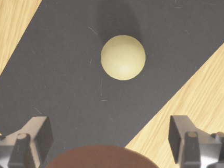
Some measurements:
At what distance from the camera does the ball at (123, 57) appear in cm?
23.5 centimetres
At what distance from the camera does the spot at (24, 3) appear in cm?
32.1 centimetres
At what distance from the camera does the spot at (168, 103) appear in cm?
28.7 centimetres
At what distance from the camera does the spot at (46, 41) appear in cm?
32.2 centimetres
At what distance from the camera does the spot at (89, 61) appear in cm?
30.8 centimetres
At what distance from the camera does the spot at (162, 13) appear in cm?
26.7 centimetres
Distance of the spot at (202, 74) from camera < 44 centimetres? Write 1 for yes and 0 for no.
1
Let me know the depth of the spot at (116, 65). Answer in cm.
23.9 centimetres
